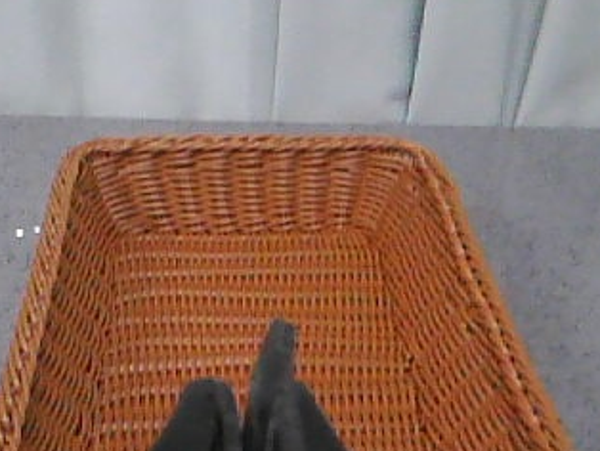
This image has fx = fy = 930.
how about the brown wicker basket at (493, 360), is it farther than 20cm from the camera Yes
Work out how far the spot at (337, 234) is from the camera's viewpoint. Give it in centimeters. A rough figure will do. 63cm
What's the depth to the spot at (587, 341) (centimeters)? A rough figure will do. 58cm
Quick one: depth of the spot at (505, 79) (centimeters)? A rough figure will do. 80cm
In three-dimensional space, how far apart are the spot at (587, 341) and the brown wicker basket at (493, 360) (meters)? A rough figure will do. 0.14m
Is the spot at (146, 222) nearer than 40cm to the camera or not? No
